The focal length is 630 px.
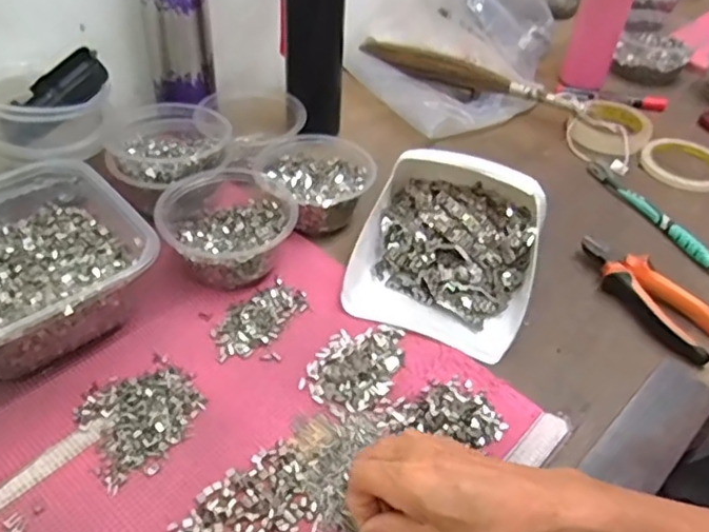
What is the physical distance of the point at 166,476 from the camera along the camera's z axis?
1.385ft

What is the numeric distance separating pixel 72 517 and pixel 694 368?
478mm

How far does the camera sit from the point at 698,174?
0.727m

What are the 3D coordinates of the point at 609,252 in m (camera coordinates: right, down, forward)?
(0.241, -0.013, 0.598)

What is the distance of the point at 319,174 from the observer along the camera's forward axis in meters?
0.644

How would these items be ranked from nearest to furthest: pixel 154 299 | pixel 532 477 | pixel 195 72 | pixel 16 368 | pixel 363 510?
1. pixel 532 477
2. pixel 363 510
3. pixel 16 368
4. pixel 154 299
5. pixel 195 72

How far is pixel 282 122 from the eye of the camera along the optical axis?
0.723m

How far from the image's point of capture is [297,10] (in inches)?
25.07

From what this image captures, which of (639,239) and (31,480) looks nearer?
(31,480)

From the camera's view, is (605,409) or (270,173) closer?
(605,409)

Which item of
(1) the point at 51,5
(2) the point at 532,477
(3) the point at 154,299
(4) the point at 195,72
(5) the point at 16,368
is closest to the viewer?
(2) the point at 532,477

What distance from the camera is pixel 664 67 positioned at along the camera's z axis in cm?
90.3

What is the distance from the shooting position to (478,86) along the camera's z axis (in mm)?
819

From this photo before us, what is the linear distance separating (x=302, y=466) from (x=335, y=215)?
0.249 meters

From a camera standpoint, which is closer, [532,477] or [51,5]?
[532,477]

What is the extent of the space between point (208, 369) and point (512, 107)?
1.704 feet

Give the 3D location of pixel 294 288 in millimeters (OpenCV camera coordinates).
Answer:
(-53, 19, 551)

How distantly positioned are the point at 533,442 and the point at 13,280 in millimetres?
424

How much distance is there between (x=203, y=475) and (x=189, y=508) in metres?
0.024

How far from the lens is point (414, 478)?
0.349 metres

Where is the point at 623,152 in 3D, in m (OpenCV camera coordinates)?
(0.317, -0.135, 0.746)

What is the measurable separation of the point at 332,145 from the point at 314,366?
0.829 ft

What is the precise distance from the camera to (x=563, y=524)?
331 mm
